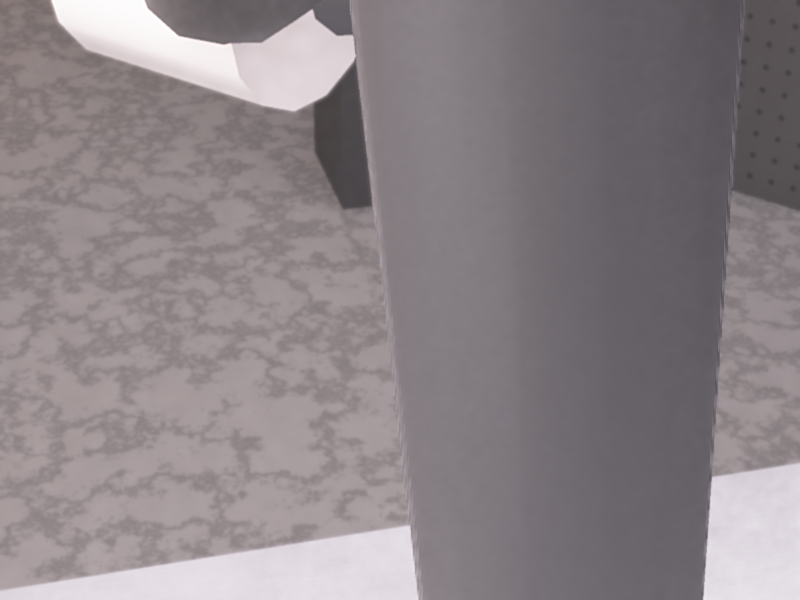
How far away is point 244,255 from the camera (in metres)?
2.635

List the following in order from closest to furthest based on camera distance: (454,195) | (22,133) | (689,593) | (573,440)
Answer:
(454,195), (573,440), (689,593), (22,133)

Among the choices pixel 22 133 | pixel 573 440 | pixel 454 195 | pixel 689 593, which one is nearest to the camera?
pixel 454 195

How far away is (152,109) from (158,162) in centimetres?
28.0

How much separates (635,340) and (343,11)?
0.263 meters

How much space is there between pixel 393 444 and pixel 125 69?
1.616 metres

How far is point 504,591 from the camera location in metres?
0.243

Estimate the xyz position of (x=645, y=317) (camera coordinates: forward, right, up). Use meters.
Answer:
(0.207, 0.035, -0.003)

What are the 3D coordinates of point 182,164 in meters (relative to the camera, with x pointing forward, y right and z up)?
(2.966, -0.448, 0.279)

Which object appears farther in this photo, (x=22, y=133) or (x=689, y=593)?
(x=22, y=133)

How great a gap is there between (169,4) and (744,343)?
2096 millimetres

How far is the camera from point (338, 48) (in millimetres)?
463

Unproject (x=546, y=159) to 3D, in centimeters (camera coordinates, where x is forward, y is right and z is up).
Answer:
(18.8, 1.9, 1.8)

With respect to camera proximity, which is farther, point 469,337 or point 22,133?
point 22,133

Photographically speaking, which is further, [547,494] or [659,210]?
[547,494]

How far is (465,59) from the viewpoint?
182mm

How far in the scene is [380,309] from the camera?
97.45 inches

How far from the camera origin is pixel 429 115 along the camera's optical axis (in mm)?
190

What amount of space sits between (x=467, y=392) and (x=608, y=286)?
3.0cm

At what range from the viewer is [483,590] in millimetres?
246

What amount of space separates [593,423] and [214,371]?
2116 millimetres

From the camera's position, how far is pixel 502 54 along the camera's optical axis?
17.8cm

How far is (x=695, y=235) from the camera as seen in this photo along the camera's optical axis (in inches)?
8.05
